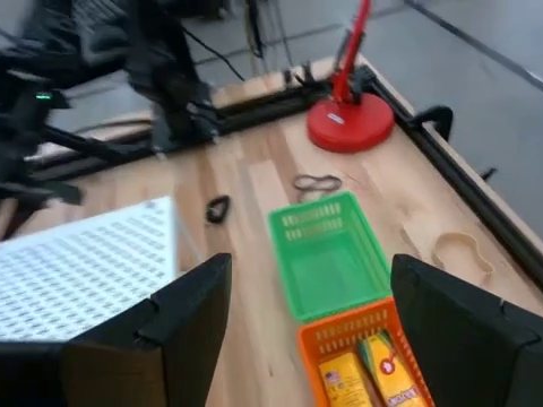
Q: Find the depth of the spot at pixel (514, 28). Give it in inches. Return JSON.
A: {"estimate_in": 98.3}
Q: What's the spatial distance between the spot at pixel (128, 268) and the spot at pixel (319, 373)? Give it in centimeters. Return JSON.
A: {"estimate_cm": 21.6}
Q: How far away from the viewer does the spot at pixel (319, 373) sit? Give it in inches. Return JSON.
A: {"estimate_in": 14.6}
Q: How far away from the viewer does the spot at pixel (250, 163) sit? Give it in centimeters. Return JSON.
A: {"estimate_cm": 63.2}
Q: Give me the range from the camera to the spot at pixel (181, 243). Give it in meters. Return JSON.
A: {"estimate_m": 0.532}
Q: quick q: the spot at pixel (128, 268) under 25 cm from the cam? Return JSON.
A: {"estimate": false}
